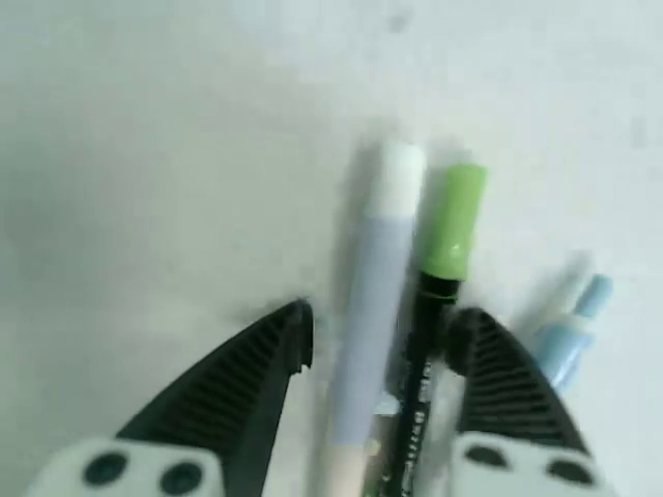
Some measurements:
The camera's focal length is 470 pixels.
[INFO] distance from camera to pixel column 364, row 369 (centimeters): 12.4
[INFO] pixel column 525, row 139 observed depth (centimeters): 10.7
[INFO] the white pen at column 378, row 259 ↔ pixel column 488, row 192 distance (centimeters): 3.1
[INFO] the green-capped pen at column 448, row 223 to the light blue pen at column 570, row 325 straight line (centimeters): 4.3
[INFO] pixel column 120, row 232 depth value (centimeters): 12.1
